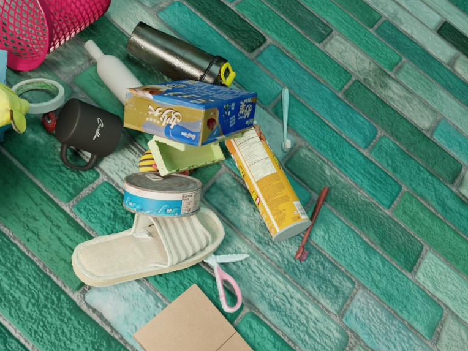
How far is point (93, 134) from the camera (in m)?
0.921
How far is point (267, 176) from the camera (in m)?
1.012
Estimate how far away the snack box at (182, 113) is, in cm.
98.8
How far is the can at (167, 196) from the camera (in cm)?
93.1
